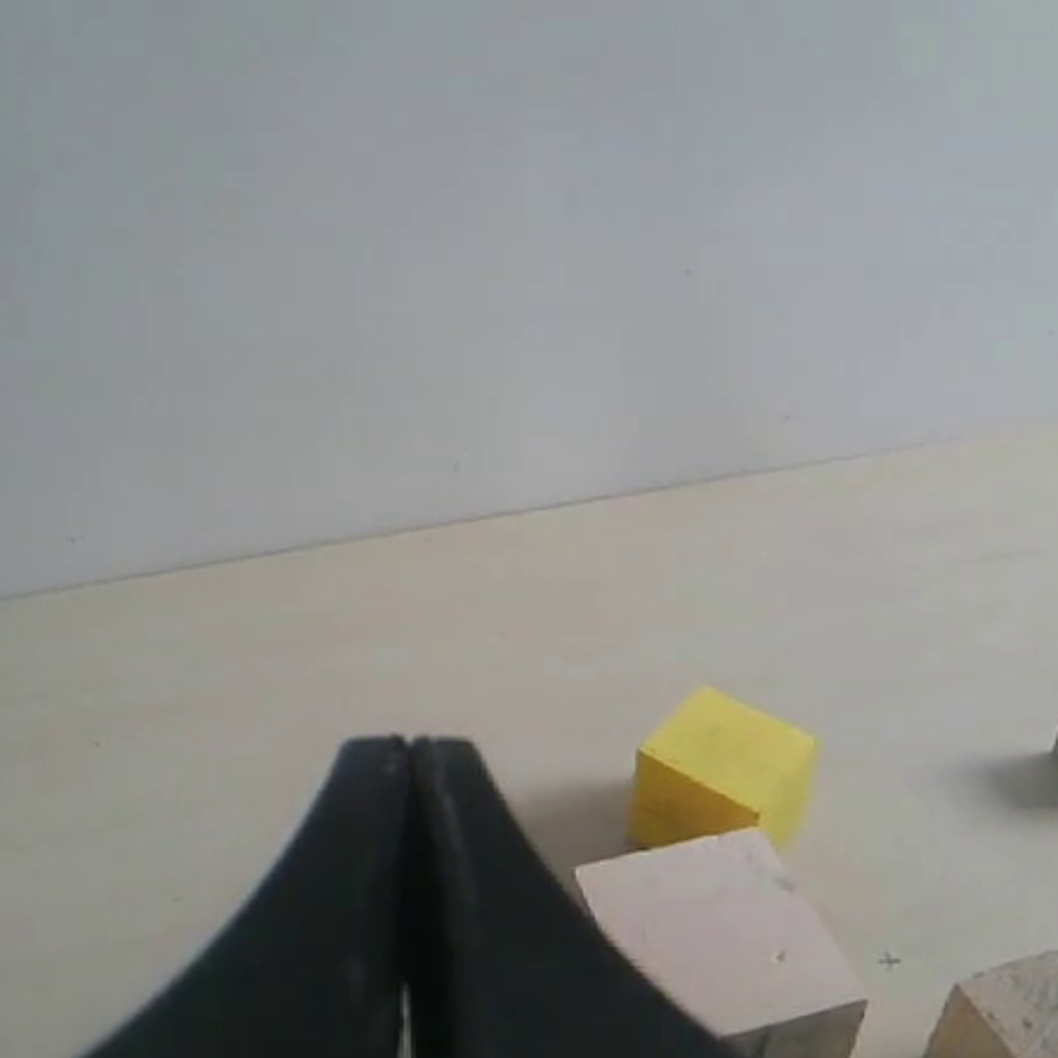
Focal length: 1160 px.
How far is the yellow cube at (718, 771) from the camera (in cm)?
53.3
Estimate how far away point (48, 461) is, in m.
0.70
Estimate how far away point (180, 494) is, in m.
0.73
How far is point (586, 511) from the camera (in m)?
0.81
